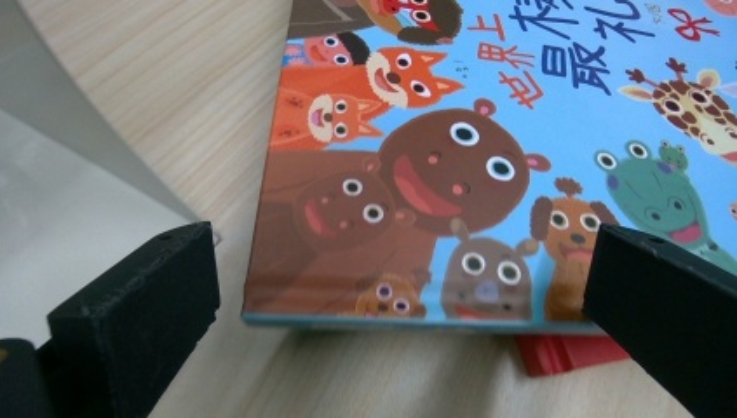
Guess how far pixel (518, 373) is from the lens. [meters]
0.123 m, roughly.
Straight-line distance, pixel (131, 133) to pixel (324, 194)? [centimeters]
~10.9 cm
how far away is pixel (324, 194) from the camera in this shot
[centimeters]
It's roughly 9.5 cm from the lens.
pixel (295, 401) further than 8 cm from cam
Yes.
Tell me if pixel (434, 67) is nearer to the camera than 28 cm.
Yes.
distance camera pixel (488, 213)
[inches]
3.8 in.
